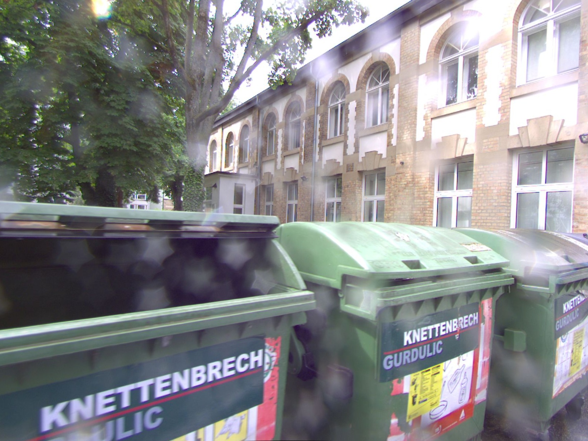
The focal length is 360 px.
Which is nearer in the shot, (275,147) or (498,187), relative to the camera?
(498,187)

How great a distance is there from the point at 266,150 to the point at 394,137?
803 centimetres

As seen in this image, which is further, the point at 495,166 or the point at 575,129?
the point at 495,166

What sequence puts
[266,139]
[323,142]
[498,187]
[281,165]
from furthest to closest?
[266,139] → [281,165] → [323,142] → [498,187]

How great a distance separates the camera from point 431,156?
10.4 meters

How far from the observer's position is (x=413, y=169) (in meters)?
10.6

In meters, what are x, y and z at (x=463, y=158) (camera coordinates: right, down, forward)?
(4.67, -1.63, 10.02)

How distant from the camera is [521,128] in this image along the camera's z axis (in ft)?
26.8

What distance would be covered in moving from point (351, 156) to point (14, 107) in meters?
12.3

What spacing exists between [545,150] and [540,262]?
7808 mm

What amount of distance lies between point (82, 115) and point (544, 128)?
13.9 metres

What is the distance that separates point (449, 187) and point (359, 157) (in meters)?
3.43

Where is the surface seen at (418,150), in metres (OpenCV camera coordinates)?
(3.60, -1.93, 10.53)

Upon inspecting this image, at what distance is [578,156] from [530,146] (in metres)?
1.46

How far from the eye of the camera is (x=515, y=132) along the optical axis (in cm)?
829

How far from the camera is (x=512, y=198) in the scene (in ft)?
28.0

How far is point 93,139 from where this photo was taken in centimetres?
1248

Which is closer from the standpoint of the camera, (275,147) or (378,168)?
(378,168)

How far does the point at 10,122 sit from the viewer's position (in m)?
12.5

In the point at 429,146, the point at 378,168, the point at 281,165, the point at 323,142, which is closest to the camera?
the point at 429,146

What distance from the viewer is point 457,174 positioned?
1025cm

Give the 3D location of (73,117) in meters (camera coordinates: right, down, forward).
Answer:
(-9.24, -4.15, 15.05)

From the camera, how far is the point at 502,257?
217cm
